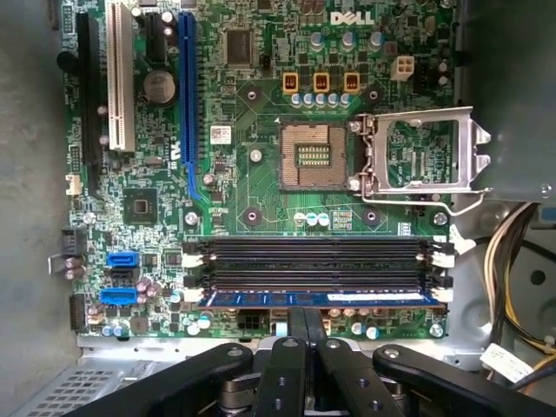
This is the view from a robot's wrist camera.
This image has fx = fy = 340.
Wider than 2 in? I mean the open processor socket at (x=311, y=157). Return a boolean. False
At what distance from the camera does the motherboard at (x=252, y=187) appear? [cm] About 21.6 cm
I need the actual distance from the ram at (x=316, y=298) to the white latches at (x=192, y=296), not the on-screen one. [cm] About 7.3 cm
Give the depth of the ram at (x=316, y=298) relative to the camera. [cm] About 19.6 cm
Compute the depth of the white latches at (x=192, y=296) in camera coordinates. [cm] About 20.4 cm
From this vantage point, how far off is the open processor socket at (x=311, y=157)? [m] About 0.214 m
